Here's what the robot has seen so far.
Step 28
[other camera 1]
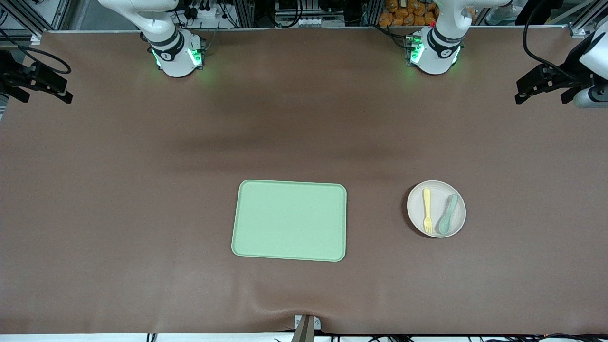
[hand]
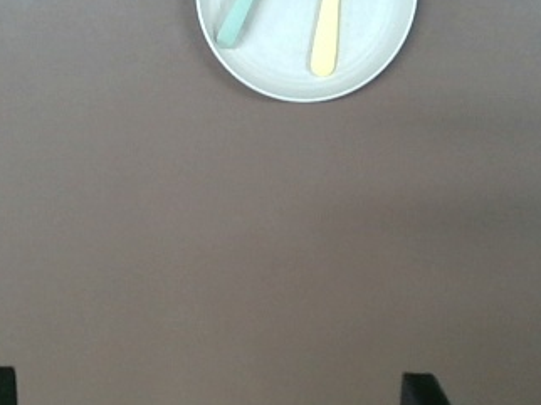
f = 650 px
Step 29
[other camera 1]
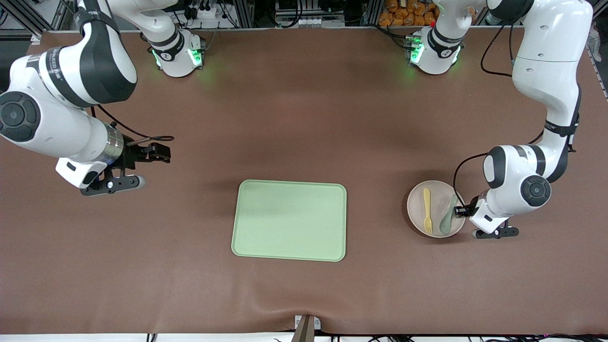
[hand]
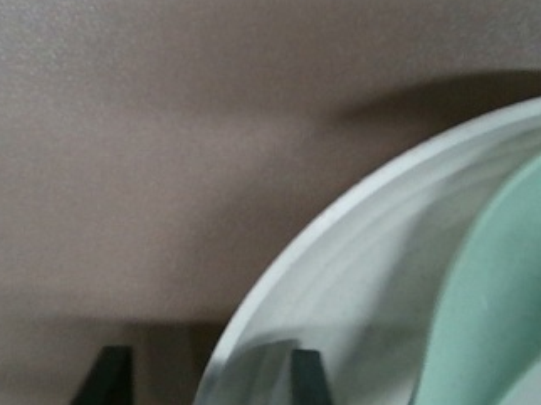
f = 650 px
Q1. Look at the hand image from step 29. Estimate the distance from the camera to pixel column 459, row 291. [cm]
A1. 14.6

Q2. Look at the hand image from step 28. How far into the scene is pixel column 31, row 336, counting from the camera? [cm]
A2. 69.0

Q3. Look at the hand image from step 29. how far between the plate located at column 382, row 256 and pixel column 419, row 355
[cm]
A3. 2.9

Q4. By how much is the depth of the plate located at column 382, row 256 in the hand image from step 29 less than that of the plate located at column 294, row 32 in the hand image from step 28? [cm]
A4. 45.0

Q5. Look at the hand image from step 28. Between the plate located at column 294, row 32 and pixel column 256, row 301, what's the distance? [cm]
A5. 27.5

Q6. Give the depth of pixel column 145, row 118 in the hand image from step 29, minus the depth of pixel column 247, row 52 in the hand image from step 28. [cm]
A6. -45.8

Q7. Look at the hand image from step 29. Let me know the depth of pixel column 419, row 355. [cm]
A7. 16.7

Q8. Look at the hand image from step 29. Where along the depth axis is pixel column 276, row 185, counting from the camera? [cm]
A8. 15.7

